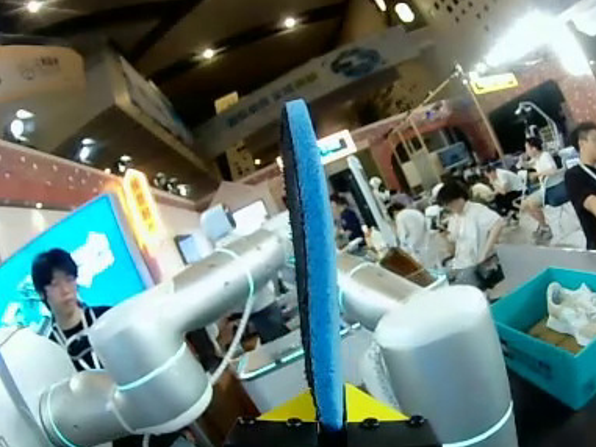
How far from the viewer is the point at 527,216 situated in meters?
3.57

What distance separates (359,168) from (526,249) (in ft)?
6.07

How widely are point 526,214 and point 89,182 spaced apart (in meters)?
5.94

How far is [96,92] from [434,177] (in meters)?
6.38

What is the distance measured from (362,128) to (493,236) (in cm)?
546.3

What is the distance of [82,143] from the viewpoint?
13.463ft

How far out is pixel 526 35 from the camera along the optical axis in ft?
12.94

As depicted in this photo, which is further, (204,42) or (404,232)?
(204,42)

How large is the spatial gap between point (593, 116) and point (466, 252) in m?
4.25

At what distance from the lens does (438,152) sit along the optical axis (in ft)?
20.65

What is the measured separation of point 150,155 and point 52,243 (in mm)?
4813

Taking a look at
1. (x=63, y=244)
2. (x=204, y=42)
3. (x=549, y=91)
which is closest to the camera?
(x=63, y=244)

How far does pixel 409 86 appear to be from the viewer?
6.44m

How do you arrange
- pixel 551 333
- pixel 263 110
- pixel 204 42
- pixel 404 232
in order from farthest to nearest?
pixel 263 110 > pixel 204 42 > pixel 404 232 > pixel 551 333

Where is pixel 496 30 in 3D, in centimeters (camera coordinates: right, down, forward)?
(326.7, -353.6, 425.1)

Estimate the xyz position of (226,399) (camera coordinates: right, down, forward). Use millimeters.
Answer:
(-478, 1080, 1818)

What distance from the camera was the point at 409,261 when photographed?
1588mm

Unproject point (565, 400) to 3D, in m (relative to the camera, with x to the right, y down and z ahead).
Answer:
(0.528, 0.339, 0.419)

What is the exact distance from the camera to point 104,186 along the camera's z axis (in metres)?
4.27

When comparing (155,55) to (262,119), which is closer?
(155,55)

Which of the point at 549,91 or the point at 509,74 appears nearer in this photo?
the point at 549,91

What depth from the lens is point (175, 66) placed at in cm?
574.5

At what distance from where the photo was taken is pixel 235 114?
23.246 ft
